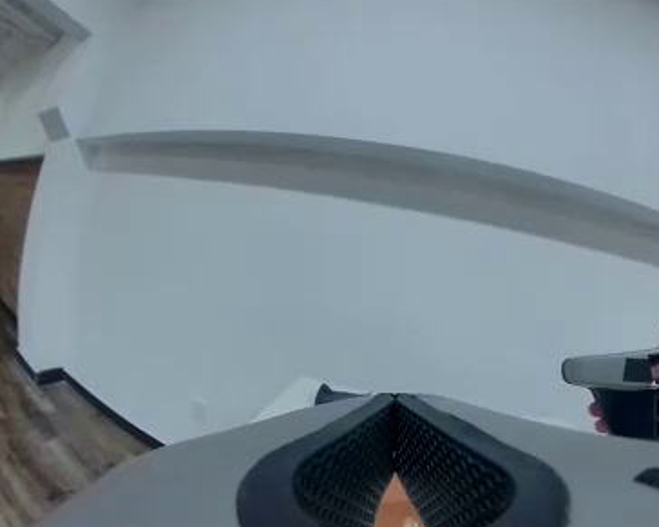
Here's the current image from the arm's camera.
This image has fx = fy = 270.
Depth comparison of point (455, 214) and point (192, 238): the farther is point (192, 238).
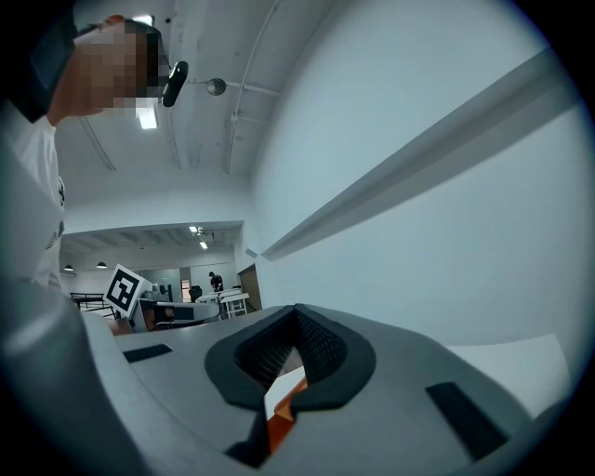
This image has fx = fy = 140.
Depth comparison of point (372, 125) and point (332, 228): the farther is point (332, 228).
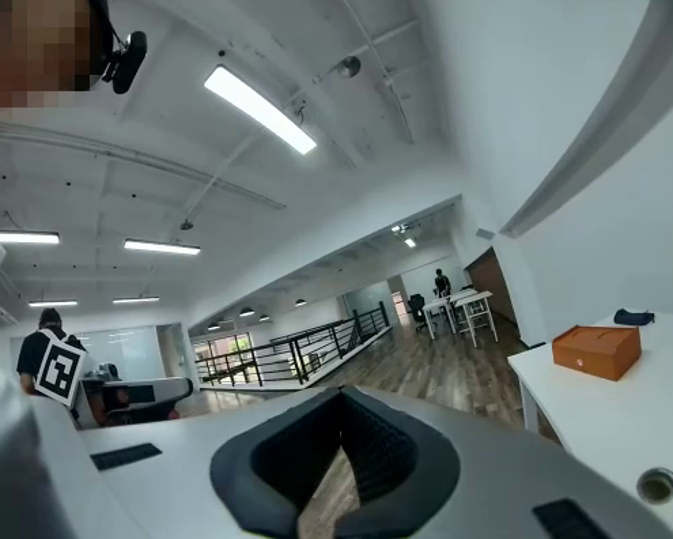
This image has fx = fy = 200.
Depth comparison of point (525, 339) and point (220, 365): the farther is point (220, 365).
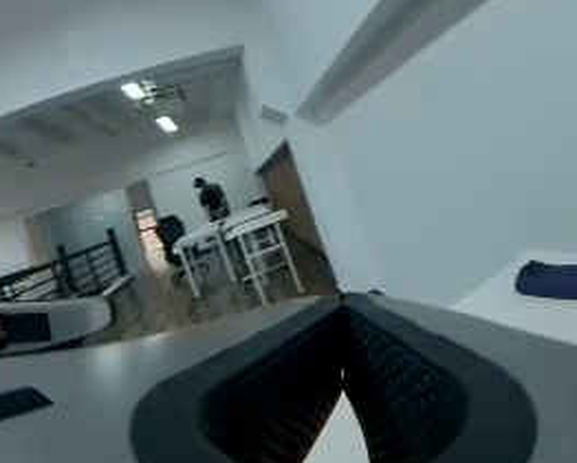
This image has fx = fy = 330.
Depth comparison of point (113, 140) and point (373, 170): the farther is point (113, 140).
